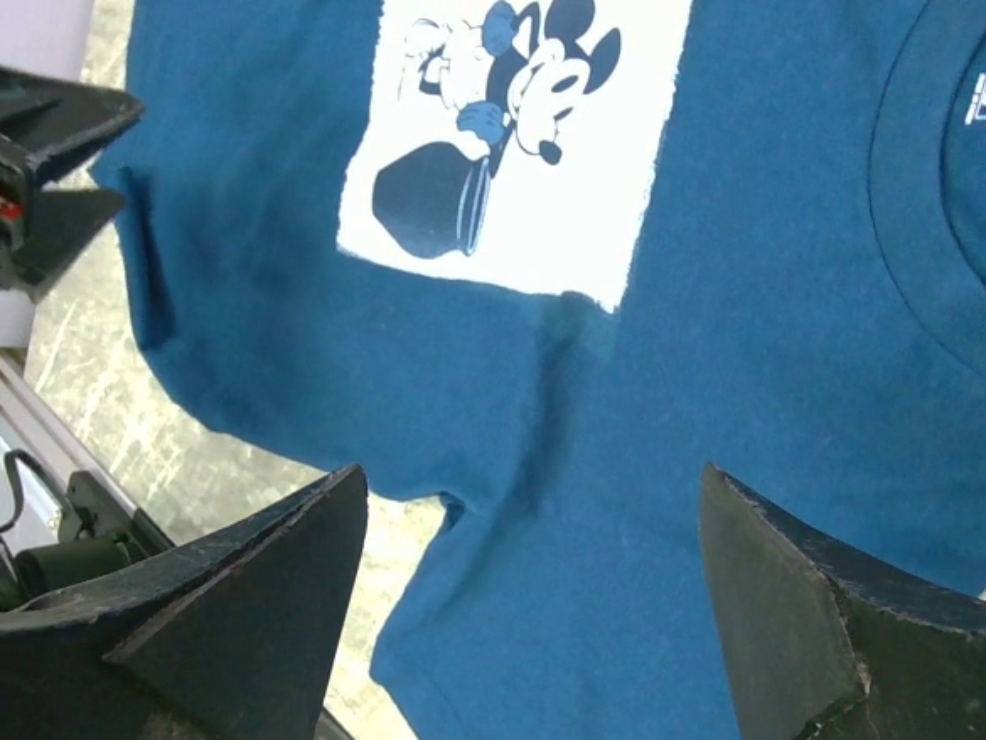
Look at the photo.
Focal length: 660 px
How much more must the gripper move forward for its fingers to be level with the navy shirt at pixel [533, 260]? In centimeters, please. ~16.1 cm.
